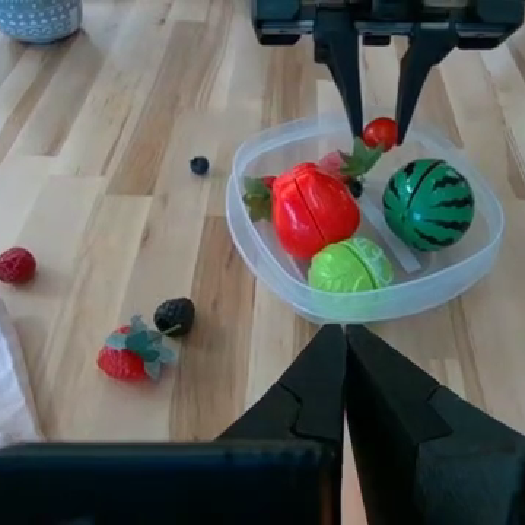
**Turning the photo 90 degrees so its right edge becomes the bottom, would the blueberry be above or below the gripper?**
above

**Someone meant to say 'the right one' of the cherry seen at <15, 263> and the blueberry, as the camera sees them, but said 'the left one' by mistake. Which did they intend, the cherry seen at <15, 263> or the blueberry?**
the blueberry

**If my eyes are on the blackberry and I'm where the camera is, should I glance right or left to spot the cherry seen at <15, 263>?**
left

**Which side of the blackberry do I nudge, left or right, so it ends up farther from the middle of the image?**
right

**Scanning the photo bottom row first and moving up, which gets encountered earlier, the strawberry seen at <130, 355> or the blueberry?**
the strawberry

